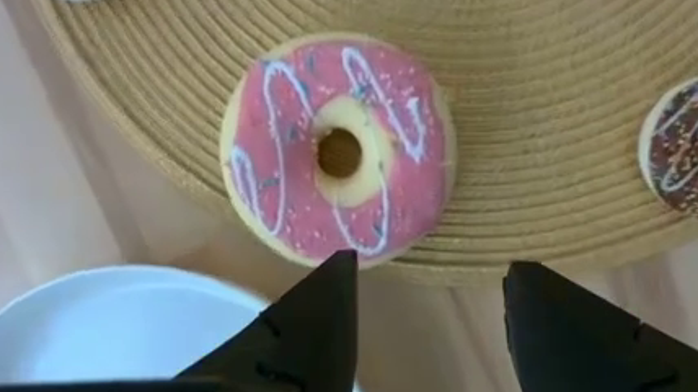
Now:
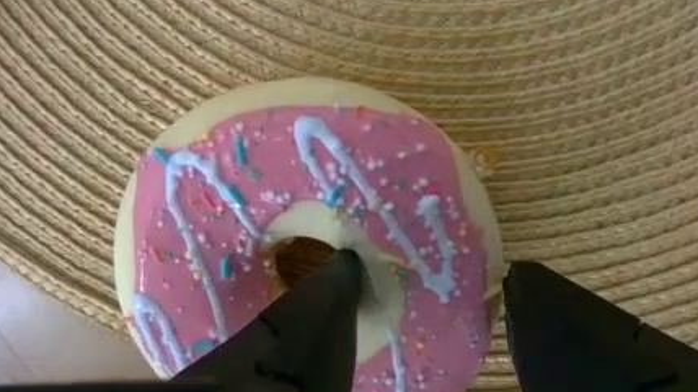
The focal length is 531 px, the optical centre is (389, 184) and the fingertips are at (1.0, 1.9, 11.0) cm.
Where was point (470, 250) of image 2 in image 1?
[435, 134]
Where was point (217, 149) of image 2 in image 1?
[297, 60]
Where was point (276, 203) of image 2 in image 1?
[326, 93]
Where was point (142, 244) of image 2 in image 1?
[244, 114]
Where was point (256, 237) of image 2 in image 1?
[311, 116]
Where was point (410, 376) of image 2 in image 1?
[392, 212]
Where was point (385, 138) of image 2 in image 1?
[392, 62]
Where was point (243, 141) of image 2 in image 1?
[313, 56]
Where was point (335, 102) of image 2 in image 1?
[366, 40]
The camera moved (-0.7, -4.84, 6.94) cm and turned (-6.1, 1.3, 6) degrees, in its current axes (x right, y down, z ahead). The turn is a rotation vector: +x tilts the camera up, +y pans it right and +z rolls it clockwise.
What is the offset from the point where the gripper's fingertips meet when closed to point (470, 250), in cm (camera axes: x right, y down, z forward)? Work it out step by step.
Match in image 1: (435, 134)
Lens distortion: small
Without the rotation = (435, 134) rotated by (6.1, -1.3, -6) degrees = (415, 72)
Parallax in y = 72 - 250 = -178 px
Pixels from centre = 72 - 184 = -112 px
Depth = (focal length · move down - pixels from centre · move ahead) / parallax = (531 · (-4.84) - (-112) · 6.94) / (-178) = (-2570.04 - (-777.28)) / (-178) = -1792.76 / (-178) = 10.1 cm
Right of the camera = (x - centre x) · depth / focal length = (470 - 389) · 10.1 / 531 = 1.5 cm
Down from the camera = (y - centre y) · depth / focal length = (250 - 184) · 10.1 / 531 = 1.3 cm
Offset = (right, down, depth) - fingertips = (1.5, 1.3, 10.1) - (1.0, 1.9, 11.0) = (0.5, -0.6, -0.9) cm
Is that point where the fingertips would close? yes
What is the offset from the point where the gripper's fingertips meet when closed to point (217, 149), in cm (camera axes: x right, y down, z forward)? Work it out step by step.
Match in image 1: (297, 60)
Lens distortion: small
Without the rotation = (297, 60) rotated by (6.1, -1.3, -6) degrees = (266, 9)
Parallax in y = 9 - 149 = -140 px
Pixels from centre = 9 - 184 = -175 px
Depth = (focal length · move down - pixels from centre · move ahead) / parallax = (531 · (-4.84) - (-175) · 6.94) / (-140) = (-2570.04 - (-1214.5)) / (-140) = -1355.54 / (-140) = 9.7 cm
Right of the camera = (x - centre x) · depth / focal length = (217 - 389) · 9.7 / 531 = -3.1 cm
Down from the camera = (y - centre y) · depth / focal length = (149 - 184) · 9.7 / 531 = -0.6 cm
Offset = (right, down, depth) - fingertips = (-3.1, -0.6, 9.7) - (1.0, 1.9, 11.0) = (-4.1, -2.5, -1.3) cm
Is that point where the fingertips would close? no
